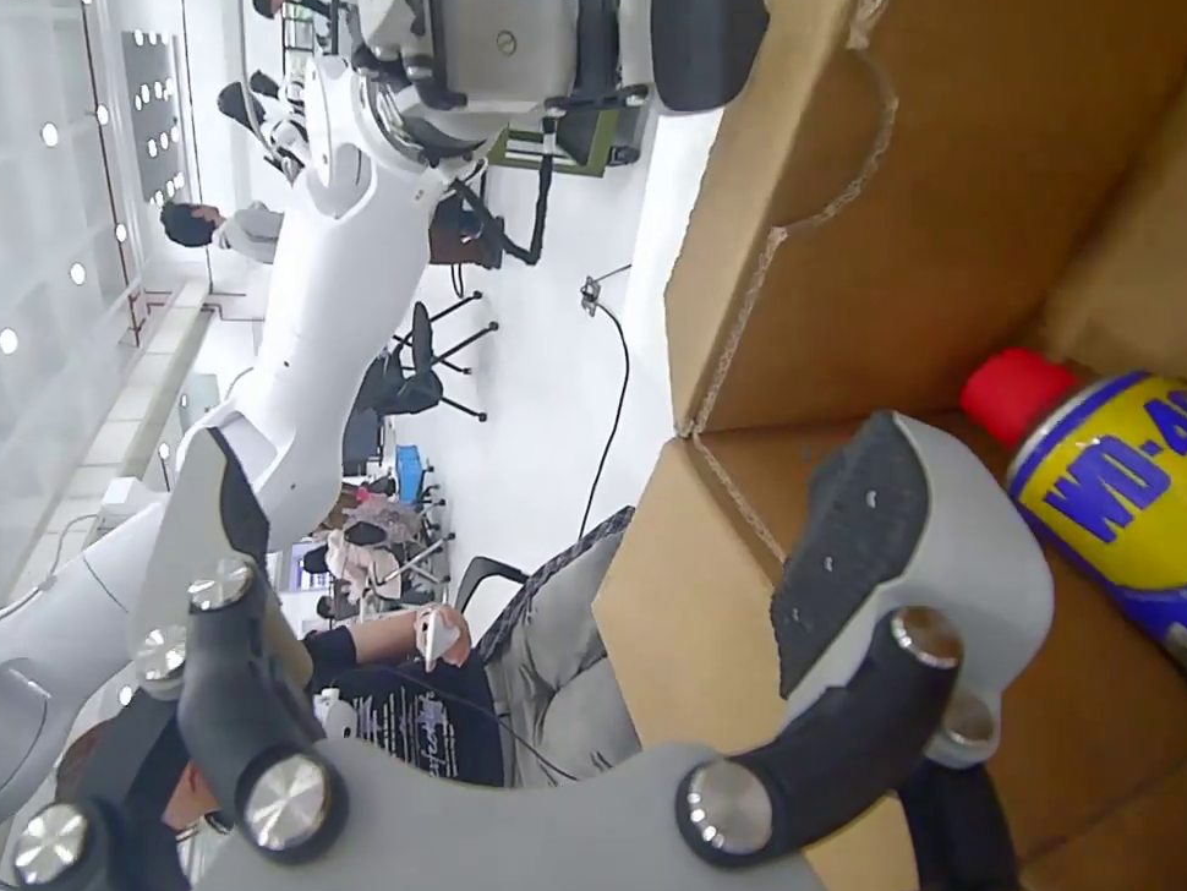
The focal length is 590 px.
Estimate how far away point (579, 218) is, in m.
2.264
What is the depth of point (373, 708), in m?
0.931
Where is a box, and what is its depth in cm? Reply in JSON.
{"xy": [1043, 94], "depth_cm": 18.1}
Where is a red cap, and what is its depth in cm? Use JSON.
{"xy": [1016, 386], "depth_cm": 21.1}
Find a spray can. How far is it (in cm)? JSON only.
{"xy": [1136, 485], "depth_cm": 15.9}
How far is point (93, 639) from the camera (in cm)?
42.5
